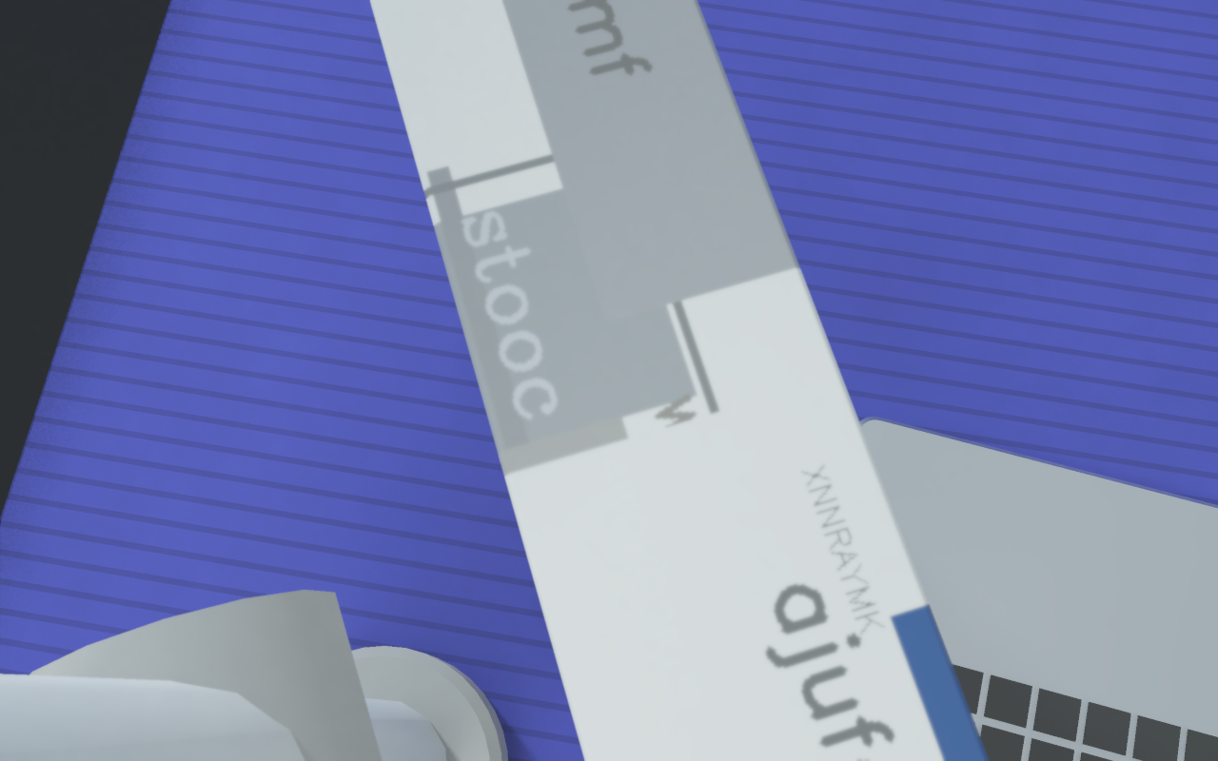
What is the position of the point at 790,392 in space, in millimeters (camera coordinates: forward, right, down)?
(168, 27, 2)

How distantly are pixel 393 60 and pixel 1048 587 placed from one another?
1.170ft

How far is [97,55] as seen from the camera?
71.8cm

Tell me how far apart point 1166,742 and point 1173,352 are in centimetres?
16.5

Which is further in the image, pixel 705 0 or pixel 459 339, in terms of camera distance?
pixel 705 0

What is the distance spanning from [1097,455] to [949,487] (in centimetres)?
7.1

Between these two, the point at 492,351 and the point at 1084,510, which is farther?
the point at 1084,510

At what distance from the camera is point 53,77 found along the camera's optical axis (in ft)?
2.209

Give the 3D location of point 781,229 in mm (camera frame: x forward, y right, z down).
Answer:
(175, 27, -24)

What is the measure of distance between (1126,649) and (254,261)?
1.300 feet

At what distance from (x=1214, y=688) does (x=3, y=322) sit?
0.657 metres

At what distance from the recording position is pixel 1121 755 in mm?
421

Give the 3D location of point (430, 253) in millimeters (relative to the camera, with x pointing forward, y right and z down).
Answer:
(493, -79, -56)

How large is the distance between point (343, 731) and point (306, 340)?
27.6 centimetres

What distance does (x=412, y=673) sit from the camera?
1.333 feet

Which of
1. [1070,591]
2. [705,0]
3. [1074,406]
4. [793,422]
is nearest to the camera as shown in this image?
[793,422]

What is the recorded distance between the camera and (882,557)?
160 millimetres

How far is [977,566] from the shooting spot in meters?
0.442

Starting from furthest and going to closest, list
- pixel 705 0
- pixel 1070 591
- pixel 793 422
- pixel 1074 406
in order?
pixel 705 0
pixel 1074 406
pixel 1070 591
pixel 793 422

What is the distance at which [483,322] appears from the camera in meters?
0.171

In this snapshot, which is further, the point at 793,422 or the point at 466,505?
the point at 466,505

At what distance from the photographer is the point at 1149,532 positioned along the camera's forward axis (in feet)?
1.463

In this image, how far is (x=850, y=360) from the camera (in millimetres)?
479
